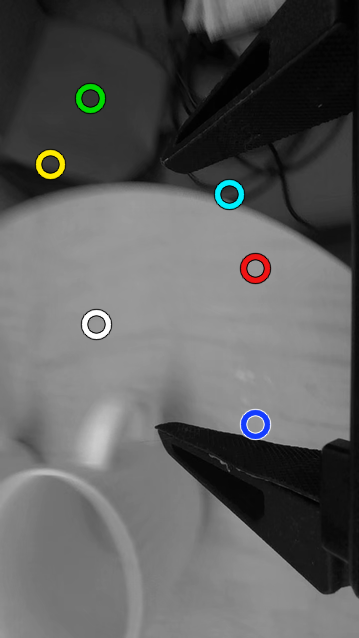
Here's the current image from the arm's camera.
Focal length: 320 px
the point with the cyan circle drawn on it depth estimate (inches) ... 20.9
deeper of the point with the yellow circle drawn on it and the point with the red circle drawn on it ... point with the yellow circle drawn on it
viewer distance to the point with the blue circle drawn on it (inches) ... 7.9
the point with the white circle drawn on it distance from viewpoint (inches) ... 10.2
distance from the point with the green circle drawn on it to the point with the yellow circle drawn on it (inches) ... 5.1
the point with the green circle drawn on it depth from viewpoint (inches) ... 20.3
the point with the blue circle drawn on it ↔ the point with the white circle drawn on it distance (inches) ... 5.6
